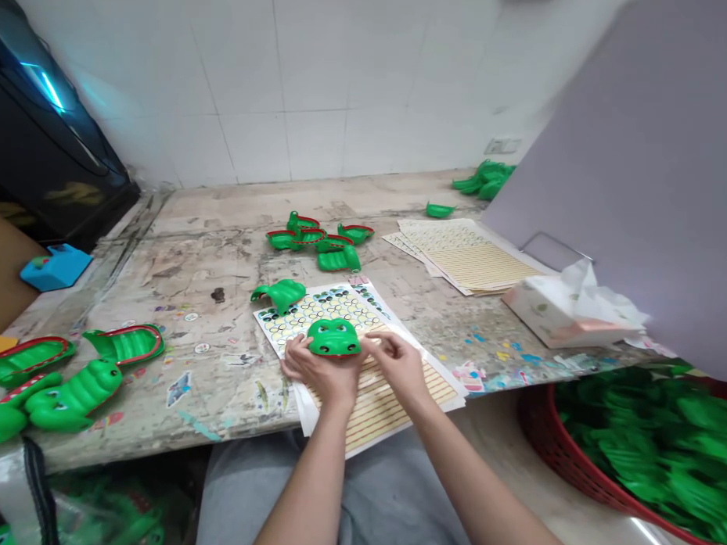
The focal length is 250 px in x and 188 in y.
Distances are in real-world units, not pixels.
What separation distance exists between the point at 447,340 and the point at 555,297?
0.200m

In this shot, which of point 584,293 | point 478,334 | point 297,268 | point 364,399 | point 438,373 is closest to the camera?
point 364,399

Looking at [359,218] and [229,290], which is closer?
[229,290]

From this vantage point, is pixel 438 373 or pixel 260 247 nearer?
pixel 438 373

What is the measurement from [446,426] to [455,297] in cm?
34.2

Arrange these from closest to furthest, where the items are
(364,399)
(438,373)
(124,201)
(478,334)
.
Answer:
(364,399), (438,373), (478,334), (124,201)

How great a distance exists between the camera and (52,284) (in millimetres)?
423

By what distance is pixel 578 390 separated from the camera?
3.155 ft

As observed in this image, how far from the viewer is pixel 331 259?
1.963ft

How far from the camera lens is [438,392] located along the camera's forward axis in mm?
384

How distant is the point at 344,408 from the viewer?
30.7 cm

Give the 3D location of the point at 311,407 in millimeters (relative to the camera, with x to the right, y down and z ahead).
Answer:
(-74, 256, 334)

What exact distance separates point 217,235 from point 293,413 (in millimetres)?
662

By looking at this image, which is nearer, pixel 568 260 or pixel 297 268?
pixel 297 268

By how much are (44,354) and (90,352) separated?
6.5cm

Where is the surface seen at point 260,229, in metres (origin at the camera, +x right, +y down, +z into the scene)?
(-0.338, -0.188, 0.751)

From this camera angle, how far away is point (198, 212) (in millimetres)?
814

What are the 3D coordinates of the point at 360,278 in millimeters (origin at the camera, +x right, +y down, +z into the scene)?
(-12, 18, 567)

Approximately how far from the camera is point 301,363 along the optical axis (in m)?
0.347

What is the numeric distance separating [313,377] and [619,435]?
3.369 ft

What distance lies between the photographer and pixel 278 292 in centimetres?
44.4

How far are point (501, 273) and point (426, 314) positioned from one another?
259 mm

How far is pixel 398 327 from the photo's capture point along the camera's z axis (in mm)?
475
